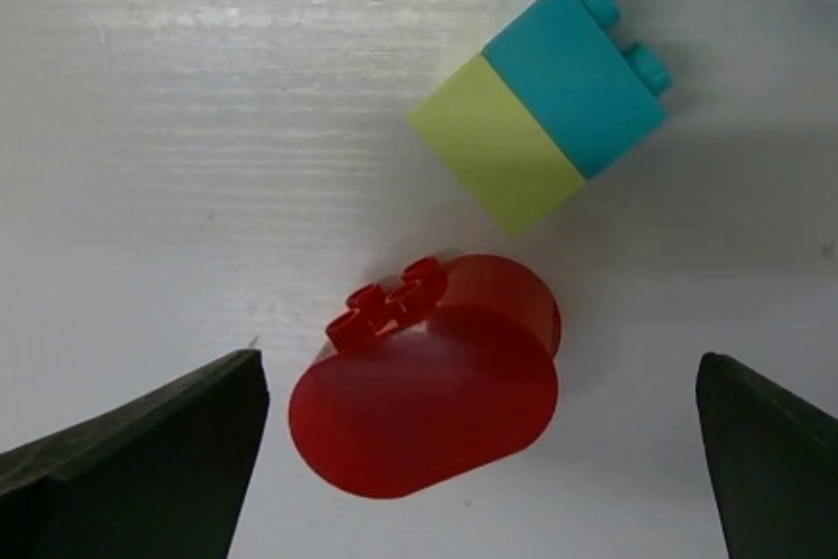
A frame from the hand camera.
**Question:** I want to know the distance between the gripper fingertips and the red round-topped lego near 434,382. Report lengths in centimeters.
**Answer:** The red round-topped lego near 434,382 is 1.6 cm away.

